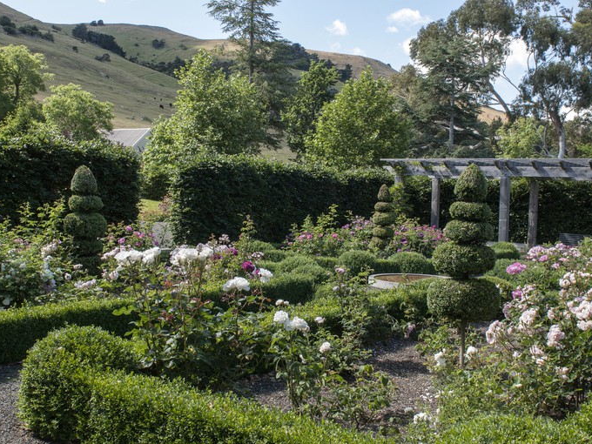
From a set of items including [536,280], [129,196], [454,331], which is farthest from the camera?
[129,196]

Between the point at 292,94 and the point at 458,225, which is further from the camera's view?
the point at 292,94

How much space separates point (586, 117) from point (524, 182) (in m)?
19.1

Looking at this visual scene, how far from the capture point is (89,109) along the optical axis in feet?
128

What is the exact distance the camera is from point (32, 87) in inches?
1381

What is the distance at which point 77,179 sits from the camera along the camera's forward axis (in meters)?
8.53

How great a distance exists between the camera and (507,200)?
15.9m

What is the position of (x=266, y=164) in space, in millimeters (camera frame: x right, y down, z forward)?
(-793, -1569, 14040)

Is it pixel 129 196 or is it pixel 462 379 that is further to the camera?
pixel 129 196

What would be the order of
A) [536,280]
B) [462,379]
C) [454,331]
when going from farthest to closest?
[536,280] > [454,331] > [462,379]

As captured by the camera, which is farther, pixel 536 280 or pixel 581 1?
pixel 581 1

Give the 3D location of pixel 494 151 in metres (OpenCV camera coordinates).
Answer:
(10.85, -3.89, 28.70)

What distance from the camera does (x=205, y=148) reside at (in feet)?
67.6

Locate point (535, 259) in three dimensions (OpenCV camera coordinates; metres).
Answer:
(3.69, 0.58, 8.07)

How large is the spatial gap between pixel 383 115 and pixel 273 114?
10.1 meters

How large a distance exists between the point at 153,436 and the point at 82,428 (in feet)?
2.24

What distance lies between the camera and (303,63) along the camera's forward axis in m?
33.5

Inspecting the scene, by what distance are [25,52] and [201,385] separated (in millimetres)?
37597

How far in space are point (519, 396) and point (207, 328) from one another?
2.33 meters

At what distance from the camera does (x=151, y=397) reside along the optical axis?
3.05 metres

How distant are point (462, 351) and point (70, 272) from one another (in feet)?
18.1

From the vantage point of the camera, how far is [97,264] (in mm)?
8286

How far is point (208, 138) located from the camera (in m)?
21.3
